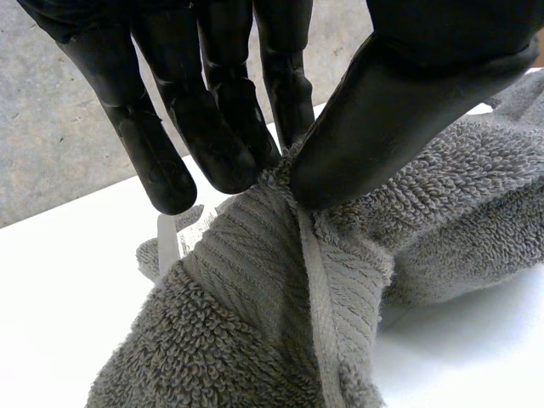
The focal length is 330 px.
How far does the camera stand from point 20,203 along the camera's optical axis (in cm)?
53.1

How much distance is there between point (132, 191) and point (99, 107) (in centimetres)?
15.5

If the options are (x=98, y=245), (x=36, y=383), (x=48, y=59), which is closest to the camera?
(x=36, y=383)

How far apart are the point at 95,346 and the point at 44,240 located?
0.264m

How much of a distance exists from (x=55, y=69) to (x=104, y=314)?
0.424 metres

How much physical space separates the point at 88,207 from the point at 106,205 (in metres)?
0.031

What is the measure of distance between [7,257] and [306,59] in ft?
2.195

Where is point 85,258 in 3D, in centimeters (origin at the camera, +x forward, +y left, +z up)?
(37.8, 21.4, -5.9)

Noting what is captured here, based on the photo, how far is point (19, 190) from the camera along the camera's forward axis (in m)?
0.526

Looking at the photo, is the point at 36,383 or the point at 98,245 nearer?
the point at 36,383

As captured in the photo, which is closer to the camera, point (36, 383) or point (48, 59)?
point (36, 383)

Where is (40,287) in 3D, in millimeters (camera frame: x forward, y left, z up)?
(344, 242, -84)

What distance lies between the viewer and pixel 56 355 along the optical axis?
25.4 cm

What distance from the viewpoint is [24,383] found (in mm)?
237

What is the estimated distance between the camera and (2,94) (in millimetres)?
484

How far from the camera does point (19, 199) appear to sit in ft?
1.739

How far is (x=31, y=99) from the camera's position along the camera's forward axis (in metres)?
0.504

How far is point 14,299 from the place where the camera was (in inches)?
13.18

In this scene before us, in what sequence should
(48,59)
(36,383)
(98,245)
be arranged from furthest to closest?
(48,59)
(98,245)
(36,383)

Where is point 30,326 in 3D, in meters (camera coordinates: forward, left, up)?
(0.291, 0.214, -0.106)

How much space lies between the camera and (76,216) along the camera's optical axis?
501 millimetres

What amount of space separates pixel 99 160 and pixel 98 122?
0.064 m

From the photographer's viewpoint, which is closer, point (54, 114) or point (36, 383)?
point (36, 383)
